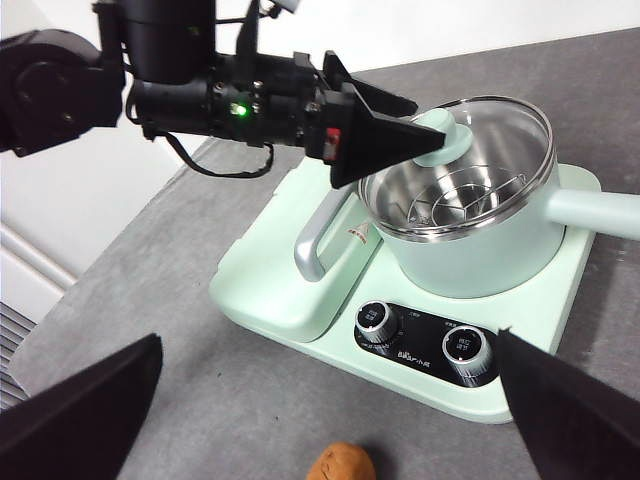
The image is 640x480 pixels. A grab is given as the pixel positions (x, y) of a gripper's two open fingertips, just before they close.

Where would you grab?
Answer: [[362, 297], [404, 352]]

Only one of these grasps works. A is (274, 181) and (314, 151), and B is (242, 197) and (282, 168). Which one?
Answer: B

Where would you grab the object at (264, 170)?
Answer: [[240, 199], [285, 164]]

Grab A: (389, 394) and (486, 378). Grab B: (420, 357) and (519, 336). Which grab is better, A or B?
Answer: B

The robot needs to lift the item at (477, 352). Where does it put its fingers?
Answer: [[437, 369], [502, 339]]

